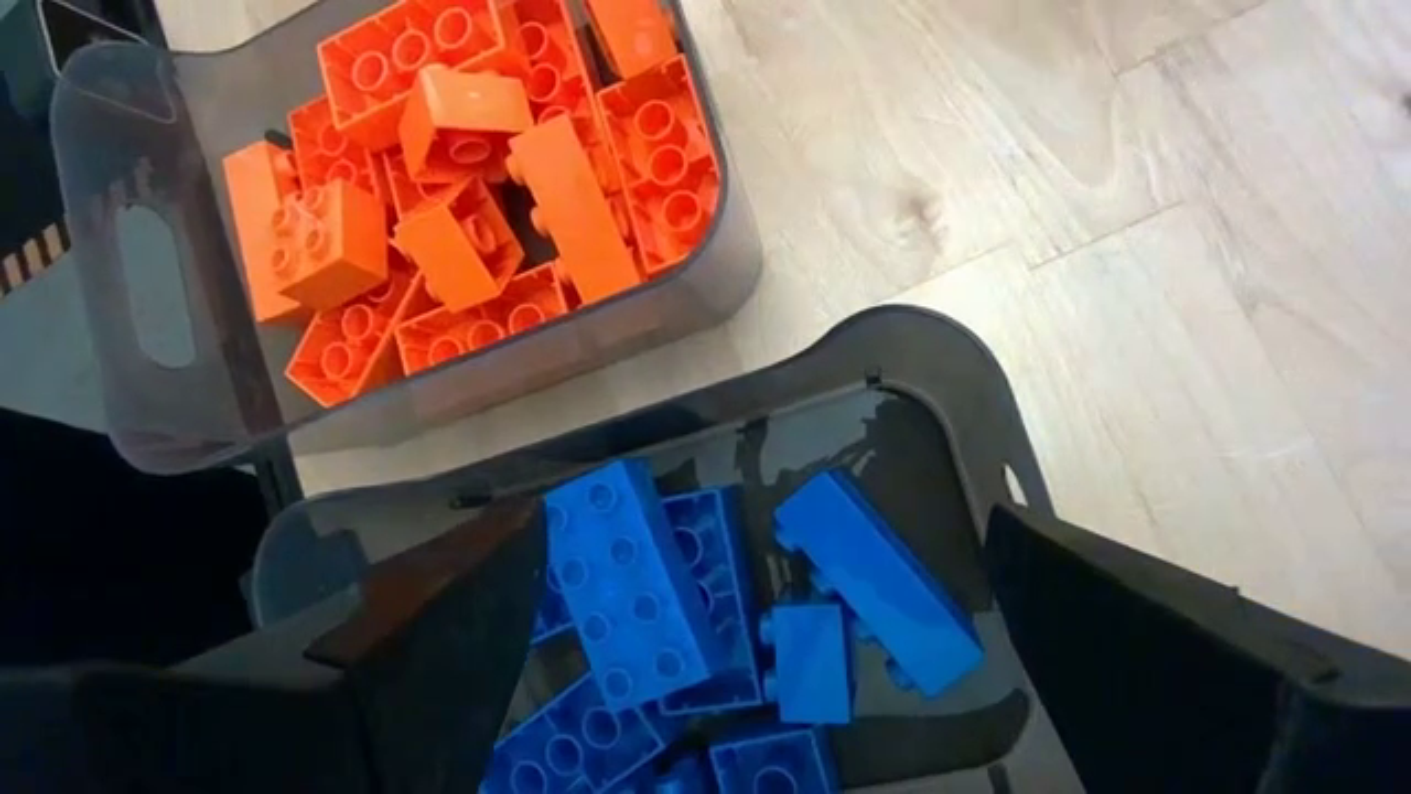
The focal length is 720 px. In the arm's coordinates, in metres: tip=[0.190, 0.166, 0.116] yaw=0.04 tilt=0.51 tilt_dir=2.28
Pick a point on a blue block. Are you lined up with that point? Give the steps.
Blue block: at (830, 528)
Going straight down, the gripper lands at: (873, 472)
Error right in the picture ≈ -0.008 m
Error up in the picture ≈ -0.014 m
Picture right, in the arm's axes = (cos(yaw), sin(yaw)) = (cos(0.04), sin(0.04)) = (0.999, 0.040)
Picture up, in the arm's axes = (-sin(yaw), cos(yaw)) = (-0.040, 0.999)
Move = error right × picture right + error up × picture up = -0.008 × (0.999, 0.040) + (-0.014) × (-0.040, 0.999) = (-0.007, -0.014) m
Target = tip + move = (0.190, 0.166) + (-0.007, -0.014) = (0.183, 0.152) m
Length of the move = √((-0.007)² + (-0.014)²) = 0.016 m
Lined up (within 0.02 m)? 0.016 < 0.02, so yes
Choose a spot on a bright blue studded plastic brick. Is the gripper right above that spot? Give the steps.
Bright blue studded plastic brick: at (810, 687)
Going straight down, the gripper lands at: (873, 472)
Error right in the picture ≈ -0.013 m
Error up in the picture ≈ -0.058 m
Picture right, in the arm's axes = (cos(yaw), sin(yaw)) = (cos(0.04), sin(0.04)) = (0.999, 0.040)
Picture up, in the arm's axes = (-sin(yaw), cos(yaw)) = (-0.040, 0.999)
Move = error right × picture right + error up × picture up = -0.013 × (0.999, 0.040) + (-0.058) × (-0.040, 0.999) = (-0.011, -0.058) m
Target = tip + move = (0.190, 0.166) + (-0.011, -0.058) = (0.179, 0.108) m
Length of the move = √((-0.011)² + (-0.058)²) = 0.059 m
Lined up (within 0.02 m)? 0.059 ≥ 0.02, so no
